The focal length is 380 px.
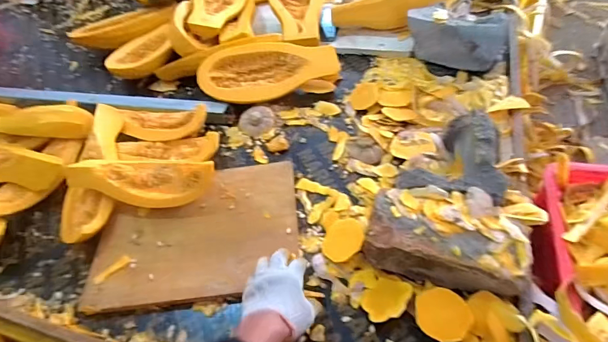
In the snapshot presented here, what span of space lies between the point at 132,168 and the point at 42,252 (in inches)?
9.46

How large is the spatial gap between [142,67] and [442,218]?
877mm

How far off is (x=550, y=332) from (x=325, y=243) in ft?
1.171

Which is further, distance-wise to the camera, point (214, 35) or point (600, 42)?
point (600, 42)

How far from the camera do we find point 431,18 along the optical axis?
918 mm

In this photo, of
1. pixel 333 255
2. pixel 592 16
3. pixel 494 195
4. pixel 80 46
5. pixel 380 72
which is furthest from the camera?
pixel 592 16

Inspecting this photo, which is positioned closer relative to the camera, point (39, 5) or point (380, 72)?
point (380, 72)

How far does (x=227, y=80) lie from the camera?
0.956m

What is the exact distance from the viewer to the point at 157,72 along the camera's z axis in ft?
3.429

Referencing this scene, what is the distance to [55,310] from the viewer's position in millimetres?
650

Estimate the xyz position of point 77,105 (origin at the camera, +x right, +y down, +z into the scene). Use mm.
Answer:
(-563, -163, 941)

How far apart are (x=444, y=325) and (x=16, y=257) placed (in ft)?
2.594

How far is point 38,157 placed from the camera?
31.82 inches

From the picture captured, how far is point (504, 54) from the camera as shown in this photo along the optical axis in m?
0.989

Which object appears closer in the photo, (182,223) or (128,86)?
(182,223)

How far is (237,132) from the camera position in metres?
0.900

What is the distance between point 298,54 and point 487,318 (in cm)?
70.1

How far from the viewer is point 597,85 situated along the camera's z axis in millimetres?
1298

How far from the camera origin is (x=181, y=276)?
25.64 inches

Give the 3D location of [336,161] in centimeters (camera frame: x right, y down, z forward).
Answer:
(7.0, -2.1, 80.9)

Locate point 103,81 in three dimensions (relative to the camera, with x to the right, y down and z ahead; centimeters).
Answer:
(-60.5, -27.1, 113.9)

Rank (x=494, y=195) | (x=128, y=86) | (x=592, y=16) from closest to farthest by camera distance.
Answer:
(x=494, y=195)
(x=128, y=86)
(x=592, y=16)

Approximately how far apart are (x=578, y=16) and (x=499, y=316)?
1.631m
